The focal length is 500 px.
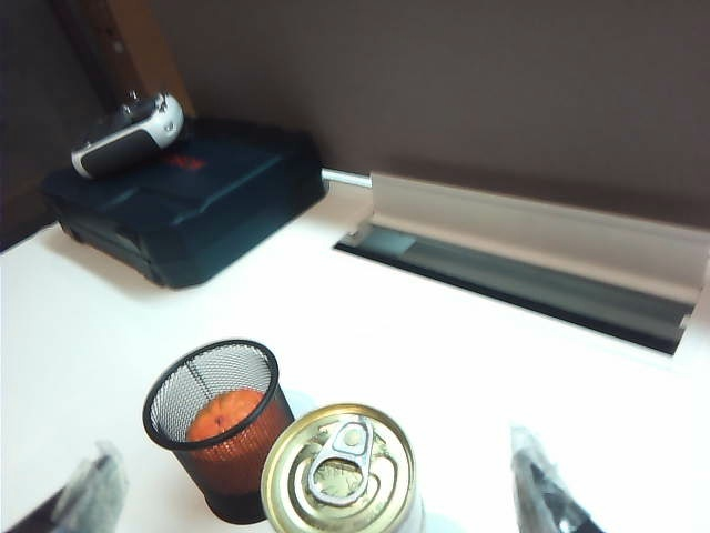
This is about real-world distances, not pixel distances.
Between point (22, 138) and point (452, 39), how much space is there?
8.291 ft

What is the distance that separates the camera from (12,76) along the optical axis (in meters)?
2.245

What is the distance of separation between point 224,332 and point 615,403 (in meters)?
0.369

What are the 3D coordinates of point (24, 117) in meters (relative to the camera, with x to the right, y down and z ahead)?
(-1.551, -0.681, 2.331)

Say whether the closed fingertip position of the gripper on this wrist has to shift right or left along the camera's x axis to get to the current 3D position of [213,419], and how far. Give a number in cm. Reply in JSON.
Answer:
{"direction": "left", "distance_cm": 9.2}

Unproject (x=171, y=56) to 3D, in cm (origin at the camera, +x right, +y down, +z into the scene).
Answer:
(-30.6, -33.6, 81.7)

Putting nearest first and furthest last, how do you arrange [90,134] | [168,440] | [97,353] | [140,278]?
[168,440]
[97,353]
[140,278]
[90,134]

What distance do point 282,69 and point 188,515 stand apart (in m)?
0.534

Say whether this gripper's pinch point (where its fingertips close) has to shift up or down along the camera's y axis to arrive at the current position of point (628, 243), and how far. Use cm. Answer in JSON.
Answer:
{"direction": "up", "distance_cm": 5.6}

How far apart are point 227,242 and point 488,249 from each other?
0.311 metres

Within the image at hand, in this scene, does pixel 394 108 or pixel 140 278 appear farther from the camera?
pixel 140 278

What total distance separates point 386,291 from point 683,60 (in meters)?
0.320

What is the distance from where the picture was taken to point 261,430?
323 mm

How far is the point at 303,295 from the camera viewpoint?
0.554 meters

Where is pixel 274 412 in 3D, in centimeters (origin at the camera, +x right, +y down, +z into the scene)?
(-5.7, 9.7, 33.2)

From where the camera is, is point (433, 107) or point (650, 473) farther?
point (433, 107)

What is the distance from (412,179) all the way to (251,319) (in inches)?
9.67

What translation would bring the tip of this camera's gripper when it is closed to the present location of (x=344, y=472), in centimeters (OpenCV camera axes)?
(0.3, 3.5, 8.0)

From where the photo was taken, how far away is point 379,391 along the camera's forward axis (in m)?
0.426

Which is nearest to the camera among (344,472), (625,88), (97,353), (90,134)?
(344,472)

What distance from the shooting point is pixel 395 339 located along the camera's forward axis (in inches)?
18.59

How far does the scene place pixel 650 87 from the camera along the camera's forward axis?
1.336 ft

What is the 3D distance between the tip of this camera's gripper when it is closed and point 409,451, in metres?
0.092

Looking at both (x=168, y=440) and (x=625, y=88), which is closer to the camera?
(x=168, y=440)

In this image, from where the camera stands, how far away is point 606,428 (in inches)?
14.06

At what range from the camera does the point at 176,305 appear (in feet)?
1.942

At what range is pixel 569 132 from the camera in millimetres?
473
